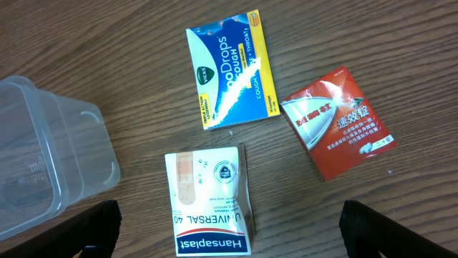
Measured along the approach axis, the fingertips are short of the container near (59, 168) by 10.5 centimetres.
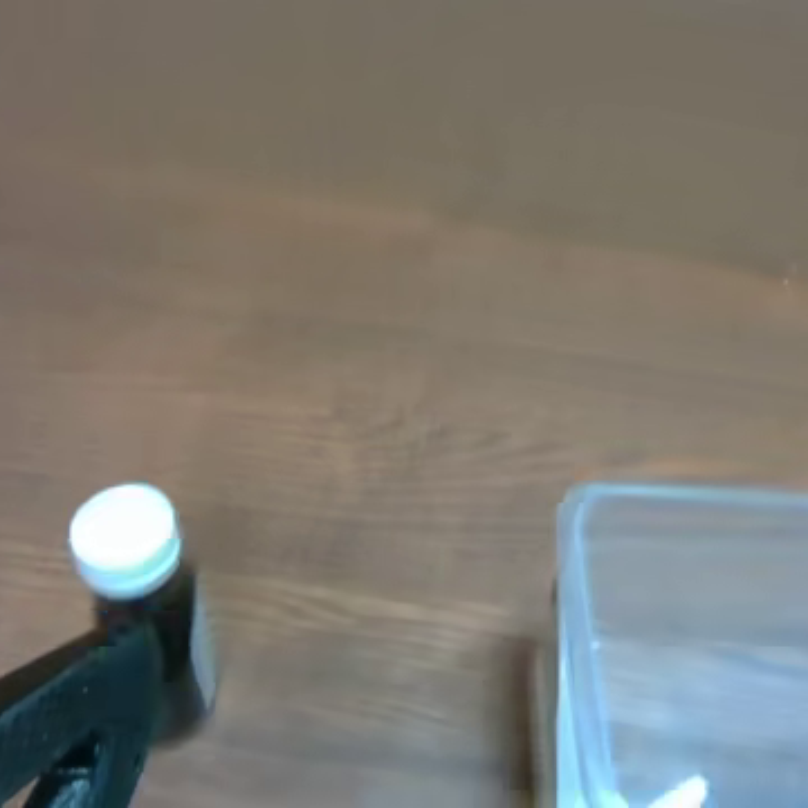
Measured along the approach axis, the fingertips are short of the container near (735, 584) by 19.7 centimetres.
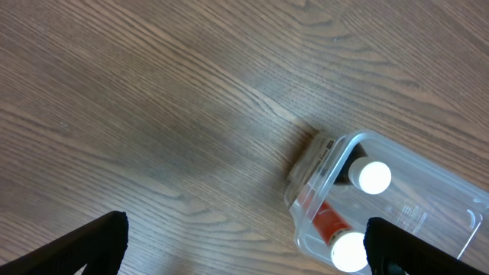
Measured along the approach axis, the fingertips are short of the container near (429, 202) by 20.9 centimetres.
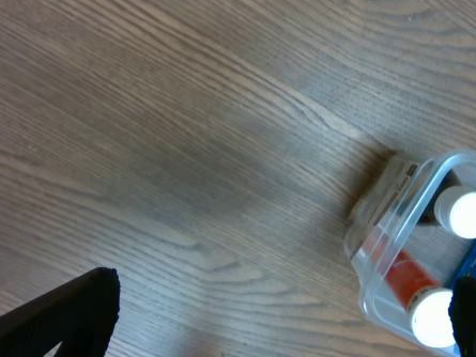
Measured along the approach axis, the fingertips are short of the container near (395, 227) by 12.2 centimetres.
